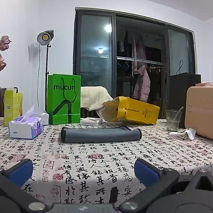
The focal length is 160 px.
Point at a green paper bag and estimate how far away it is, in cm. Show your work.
Position in the image: (63, 99)
Opposite edges: (47, 99), (80, 99)
Apparent size = 80 − 47 = 33 px
Actual size ≈ 18.5 cm
Depth = focal length × actual size / apparent size = 160 × 18.5 / 33 = 89.7 cm
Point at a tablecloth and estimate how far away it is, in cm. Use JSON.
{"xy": [106, 160], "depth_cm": 40.2}
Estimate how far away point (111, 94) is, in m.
2.522
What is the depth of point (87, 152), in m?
0.454
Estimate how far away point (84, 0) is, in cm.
208.5
